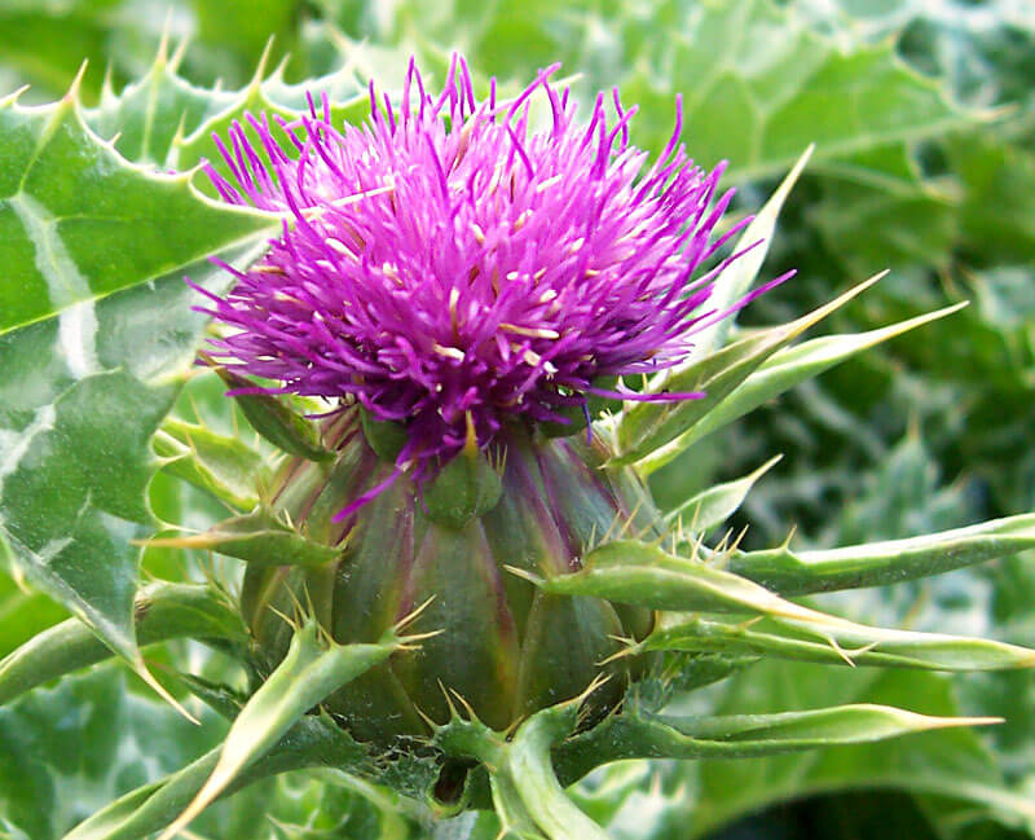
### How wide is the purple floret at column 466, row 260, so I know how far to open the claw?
0.044 metres

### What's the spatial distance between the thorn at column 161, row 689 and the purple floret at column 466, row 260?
0.042 metres

